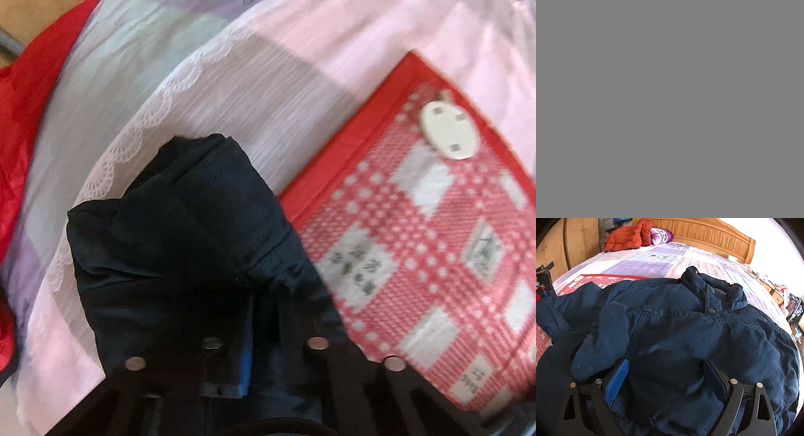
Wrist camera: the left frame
The red woven mat at column 429, row 241 further away than point column 298, row 325? (Y/N)

Y.

Say the depth of the jacket at column 187, row 215. (in m) No need to be exact. Leave out the unit.

0.11

Not the pixel distance, the real one: how far is point column 298, row 325 from the jacket at column 187, row 215 in m? No need to be exact. Leave out the unit.

0.08

Is point column 314, row 128 further away from the camera than point column 281, row 245? (Y/N)

Y.

How far off is point column 356, row 193 from the red woven mat at column 429, row 241 in m? No need to be exact. Leave out the unit.

0.07

Compared with point column 111, row 286, is point column 172, row 111 closer to the camera? (Y/N)

N.

